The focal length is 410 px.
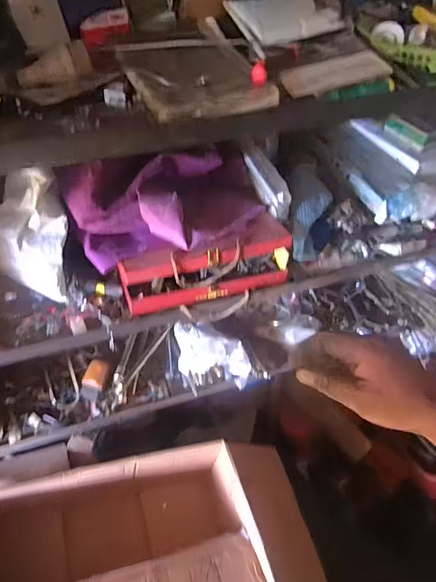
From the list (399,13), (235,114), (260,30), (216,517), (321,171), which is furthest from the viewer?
(321,171)

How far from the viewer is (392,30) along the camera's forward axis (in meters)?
0.782

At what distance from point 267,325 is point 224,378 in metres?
0.231

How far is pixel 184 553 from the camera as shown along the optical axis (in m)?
0.873

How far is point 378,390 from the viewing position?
0.386 m

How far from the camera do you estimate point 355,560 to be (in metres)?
1.419

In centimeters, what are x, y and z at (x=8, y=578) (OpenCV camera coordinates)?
(-52.8, 72.4, 90.8)

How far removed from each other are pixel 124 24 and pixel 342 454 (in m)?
1.392

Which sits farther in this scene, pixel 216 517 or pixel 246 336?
pixel 246 336

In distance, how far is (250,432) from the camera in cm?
130.1

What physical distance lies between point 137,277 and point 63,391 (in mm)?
457

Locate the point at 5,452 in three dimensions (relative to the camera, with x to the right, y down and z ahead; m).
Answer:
(-0.562, 0.426, 0.993)

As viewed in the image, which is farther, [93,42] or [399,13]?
[399,13]

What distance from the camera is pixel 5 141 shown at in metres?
0.560

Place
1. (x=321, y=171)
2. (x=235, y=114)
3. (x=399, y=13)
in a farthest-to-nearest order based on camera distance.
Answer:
(x=321, y=171) → (x=399, y=13) → (x=235, y=114)

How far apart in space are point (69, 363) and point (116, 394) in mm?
162

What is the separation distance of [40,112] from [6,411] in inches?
30.20

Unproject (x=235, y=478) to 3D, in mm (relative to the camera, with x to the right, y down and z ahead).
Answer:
(43, 465, 968)

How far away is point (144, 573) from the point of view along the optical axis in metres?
0.820

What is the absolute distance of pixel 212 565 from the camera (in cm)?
86.3

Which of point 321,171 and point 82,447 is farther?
point 321,171

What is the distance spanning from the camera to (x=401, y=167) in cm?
111.0

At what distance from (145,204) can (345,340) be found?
50.0 centimetres
